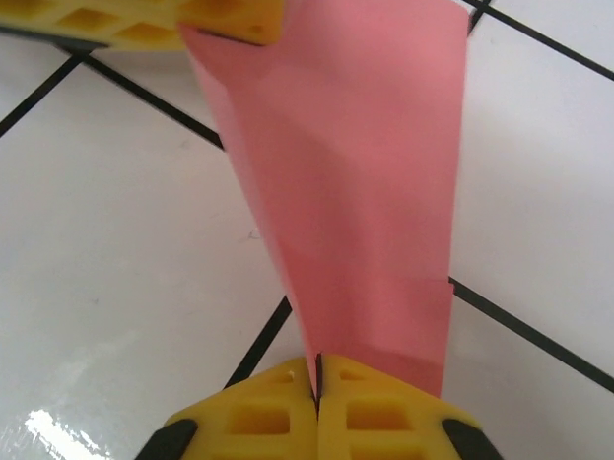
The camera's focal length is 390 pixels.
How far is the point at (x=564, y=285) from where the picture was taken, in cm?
Estimated at 11.2 centimeters.
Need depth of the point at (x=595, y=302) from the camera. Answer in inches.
The depth is 4.4 inches.
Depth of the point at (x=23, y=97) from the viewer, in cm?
Roughly 11.9 centimeters.
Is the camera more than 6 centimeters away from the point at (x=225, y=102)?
Yes
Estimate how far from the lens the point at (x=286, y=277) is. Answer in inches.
Maybe 4.1 inches.
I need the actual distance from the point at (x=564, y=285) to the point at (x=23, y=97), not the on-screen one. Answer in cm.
Roughly 17.2 centimeters in a straight line.
